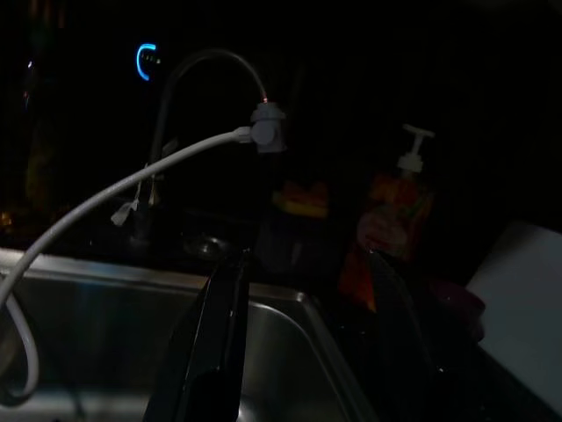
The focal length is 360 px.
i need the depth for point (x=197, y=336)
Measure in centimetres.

7.1 centimetres.

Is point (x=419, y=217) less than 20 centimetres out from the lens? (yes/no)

No.

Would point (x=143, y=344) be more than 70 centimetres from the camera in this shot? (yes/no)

No.

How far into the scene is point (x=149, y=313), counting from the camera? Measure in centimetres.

49.6 centimetres.

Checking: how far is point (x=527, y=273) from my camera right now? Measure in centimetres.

50.1 centimetres.

